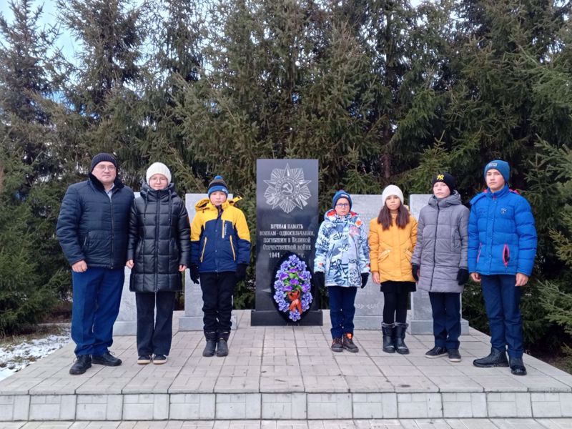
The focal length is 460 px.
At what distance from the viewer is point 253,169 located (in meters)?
8.39

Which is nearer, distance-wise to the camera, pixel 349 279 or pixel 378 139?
pixel 349 279

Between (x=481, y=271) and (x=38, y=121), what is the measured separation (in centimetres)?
1039

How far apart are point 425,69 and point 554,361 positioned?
18.9ft

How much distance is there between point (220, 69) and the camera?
8758mm

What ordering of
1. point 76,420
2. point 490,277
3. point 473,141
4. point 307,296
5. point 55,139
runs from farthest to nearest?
1. point 55,139
2. point 473,141
3. point 307,296
4. point 490,277
5. point 76,420

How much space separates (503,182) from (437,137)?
204 inches

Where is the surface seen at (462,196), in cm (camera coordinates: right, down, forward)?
(354, -35, 927)

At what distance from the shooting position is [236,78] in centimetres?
847

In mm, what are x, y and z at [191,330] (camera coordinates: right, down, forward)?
(-1239, 1520, 6035)

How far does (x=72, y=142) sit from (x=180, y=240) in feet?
23.5

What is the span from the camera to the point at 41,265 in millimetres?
9391

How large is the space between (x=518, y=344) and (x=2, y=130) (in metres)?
10.3

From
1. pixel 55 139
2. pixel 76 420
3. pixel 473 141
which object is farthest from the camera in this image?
pixel 55 139

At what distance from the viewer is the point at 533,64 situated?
692 cm

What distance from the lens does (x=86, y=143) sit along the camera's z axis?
32.5ft

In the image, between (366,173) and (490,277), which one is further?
(366,173)

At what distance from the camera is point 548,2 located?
8031mm

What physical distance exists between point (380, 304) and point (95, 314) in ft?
12.2

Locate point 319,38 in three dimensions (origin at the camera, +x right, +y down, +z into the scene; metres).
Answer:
(0.68, -3.58, 9.41)

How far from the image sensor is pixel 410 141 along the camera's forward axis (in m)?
8.93

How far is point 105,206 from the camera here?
4.18 metres

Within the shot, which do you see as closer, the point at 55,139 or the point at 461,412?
the point at 461,412
